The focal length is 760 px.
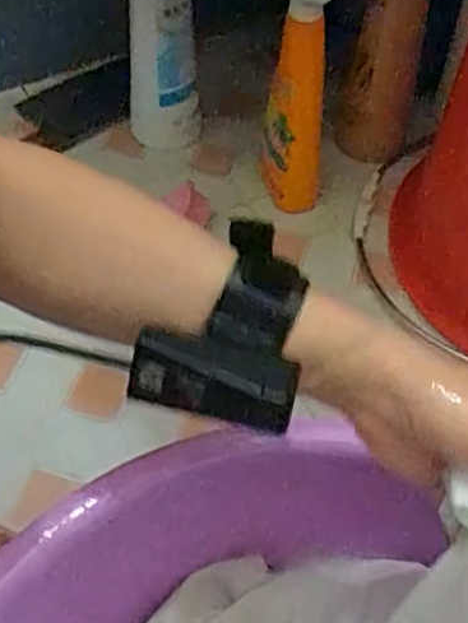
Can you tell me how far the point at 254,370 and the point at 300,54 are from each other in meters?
0.497

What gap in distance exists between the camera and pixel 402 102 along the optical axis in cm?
82.2

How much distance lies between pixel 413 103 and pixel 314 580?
529 millimetres

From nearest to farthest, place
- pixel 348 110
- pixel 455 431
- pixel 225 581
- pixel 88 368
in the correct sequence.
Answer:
pixel 455 431 → pixel 225 581 → pixel 88 368 → pixel 348 110

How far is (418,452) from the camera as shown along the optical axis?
13.41 inches

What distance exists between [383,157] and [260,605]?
0.561 metres

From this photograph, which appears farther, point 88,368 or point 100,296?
point 88,368

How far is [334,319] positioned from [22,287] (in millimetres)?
140

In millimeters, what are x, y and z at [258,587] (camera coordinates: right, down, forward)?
(17, 181, 512)

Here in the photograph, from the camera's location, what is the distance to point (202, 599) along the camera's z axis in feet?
1.655

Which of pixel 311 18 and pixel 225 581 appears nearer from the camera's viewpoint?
pixel 225 581

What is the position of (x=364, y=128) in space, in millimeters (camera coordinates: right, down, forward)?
(153, -216, 867)

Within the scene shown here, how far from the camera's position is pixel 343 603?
0.497 metres

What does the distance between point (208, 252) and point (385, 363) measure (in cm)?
9.3

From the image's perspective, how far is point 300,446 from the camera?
46.2cm

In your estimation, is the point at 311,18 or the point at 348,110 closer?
the point at 311,18

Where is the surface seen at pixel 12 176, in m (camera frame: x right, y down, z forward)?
(-0.094, -0.058, 0.326)

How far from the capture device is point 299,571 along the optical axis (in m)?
0.516

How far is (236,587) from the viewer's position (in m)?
0.512

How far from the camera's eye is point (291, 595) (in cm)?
50.7

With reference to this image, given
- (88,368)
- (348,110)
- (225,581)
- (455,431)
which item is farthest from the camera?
(348,110)

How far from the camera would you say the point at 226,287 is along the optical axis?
13.46 inches

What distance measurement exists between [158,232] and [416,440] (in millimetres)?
146
